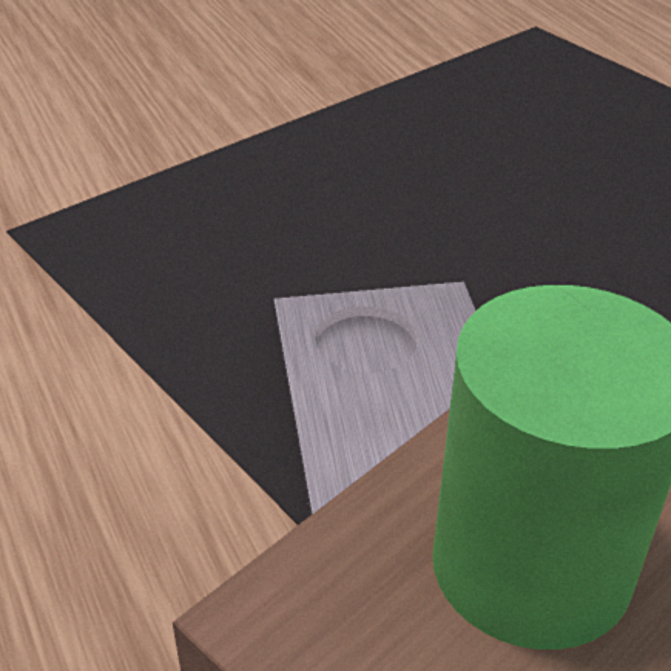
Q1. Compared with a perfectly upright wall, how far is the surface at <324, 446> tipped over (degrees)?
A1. approx. 90°

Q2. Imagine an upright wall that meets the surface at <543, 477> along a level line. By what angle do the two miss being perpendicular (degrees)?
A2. approx. 90°

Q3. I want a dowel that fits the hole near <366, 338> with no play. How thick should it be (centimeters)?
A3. approx. 4 cm

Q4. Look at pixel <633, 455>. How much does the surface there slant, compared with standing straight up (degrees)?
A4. approx. 0°

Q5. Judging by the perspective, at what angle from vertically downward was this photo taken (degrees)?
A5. approx. 49°

